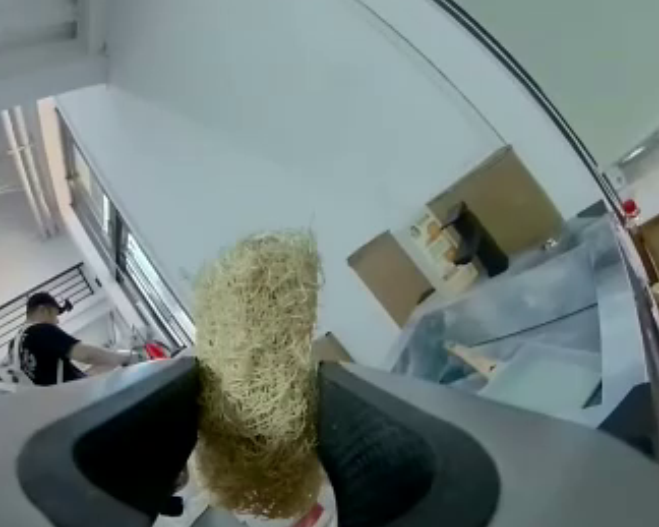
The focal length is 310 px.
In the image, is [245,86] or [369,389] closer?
[369,389]

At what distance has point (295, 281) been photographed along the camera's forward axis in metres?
0.11

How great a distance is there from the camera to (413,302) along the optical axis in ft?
3.23

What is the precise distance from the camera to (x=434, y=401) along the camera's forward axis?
0.08 meters

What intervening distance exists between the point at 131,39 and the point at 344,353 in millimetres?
1880

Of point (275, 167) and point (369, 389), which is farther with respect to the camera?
point (275, 167)

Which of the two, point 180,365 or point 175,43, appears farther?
point 175,43

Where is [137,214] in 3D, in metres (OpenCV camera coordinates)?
(-1.581, -0.377, 2.195)

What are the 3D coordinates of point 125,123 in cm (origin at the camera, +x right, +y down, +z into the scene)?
(-129.4, -88.8, 155.2)

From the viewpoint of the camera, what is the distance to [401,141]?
75.8 cm

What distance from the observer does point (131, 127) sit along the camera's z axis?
5.013 ft

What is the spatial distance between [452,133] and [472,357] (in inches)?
19.37

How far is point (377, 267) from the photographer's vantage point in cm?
99.4

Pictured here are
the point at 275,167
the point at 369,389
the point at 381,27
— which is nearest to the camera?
the point at 369,389

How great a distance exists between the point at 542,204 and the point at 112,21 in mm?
2078

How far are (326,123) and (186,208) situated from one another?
1.12m

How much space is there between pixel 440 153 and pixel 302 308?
72.6 centimetres

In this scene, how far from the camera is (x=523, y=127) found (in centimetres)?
56.5

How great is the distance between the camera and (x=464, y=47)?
21.05 inches

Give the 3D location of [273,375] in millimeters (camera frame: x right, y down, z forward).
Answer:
(-19, 40, 107)

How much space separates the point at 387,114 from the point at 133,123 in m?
1.61

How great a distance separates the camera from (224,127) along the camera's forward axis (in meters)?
1.08

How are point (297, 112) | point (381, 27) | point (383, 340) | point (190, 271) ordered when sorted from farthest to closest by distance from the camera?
point (190, 271)
point (383, 340)
point (297, 112)
point (381, 27)
